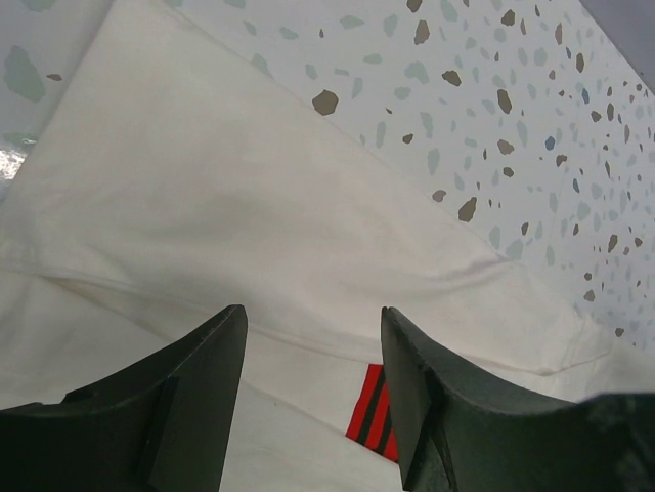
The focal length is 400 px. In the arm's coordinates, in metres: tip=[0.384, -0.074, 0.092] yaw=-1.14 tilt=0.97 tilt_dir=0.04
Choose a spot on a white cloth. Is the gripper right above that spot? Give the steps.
White cloth: pixel (180, 192)
Going straight down, the gripper lands at: (244, 296)
Error right in the image ~ -0.034 m
Error up in the image ~ 0.054 m
Image right, in the arm's axes = (cos(yaw), sin(yaw)) = (cos(-1.14), sin(-1.14)) = (0.418, -0.909)
Image up, in the arm's axes = (-sin(yaw), cos(yaw)) = (0.909, 0.418)
Move = error right * image right + error up * image up = -0.034 * (0.418, -0.909) + 0.054 * (0.909, 0.418) = (0.035, 0.053) m
Target = tip + move = (0.384, -0.074) + (0.035, 0.053) = (0.419, -0.021) m
Distance to move = sqrt(0.035**2 + 0.053**2) = 0.064 m
Lined up (within 0.02 m)? 0.064 >= 0.02, so no
